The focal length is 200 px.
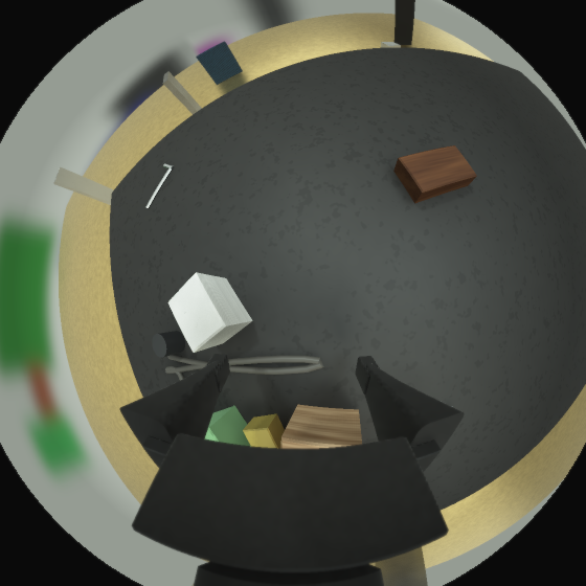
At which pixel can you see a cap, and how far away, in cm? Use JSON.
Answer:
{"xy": [167, 343], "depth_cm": 15.4}

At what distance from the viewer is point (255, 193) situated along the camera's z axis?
6.50 inches

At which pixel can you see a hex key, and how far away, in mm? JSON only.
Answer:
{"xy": [161, 183], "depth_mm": 196}

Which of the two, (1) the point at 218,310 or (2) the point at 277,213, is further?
(2) the point at 277,213

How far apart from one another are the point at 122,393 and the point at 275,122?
2396mm

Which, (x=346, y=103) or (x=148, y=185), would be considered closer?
(x=346, y=103)

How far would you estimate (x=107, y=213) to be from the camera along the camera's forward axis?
1564mm

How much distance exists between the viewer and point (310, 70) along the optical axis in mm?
160

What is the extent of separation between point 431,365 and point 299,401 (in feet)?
0.355

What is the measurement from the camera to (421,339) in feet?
0.424

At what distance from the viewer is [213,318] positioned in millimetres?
121

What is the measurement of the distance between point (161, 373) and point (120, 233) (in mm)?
210

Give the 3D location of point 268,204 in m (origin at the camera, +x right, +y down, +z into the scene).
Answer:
(-0.021, -0.075, 0.162)

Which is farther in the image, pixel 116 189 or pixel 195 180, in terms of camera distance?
pixel 116 189

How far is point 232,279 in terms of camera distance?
0.545 ft

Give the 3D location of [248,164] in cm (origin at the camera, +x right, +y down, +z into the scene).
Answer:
(-4.3, -12.5, 16.9)

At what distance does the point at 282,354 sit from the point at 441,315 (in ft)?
0.417

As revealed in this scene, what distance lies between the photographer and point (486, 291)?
11.5 centimetres

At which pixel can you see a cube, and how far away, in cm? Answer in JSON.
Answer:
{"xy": [321, 428], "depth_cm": 11.3}

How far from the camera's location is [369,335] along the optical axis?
13.9 centimetres

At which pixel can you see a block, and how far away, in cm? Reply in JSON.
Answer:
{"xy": [208, 311], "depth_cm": 12.2}
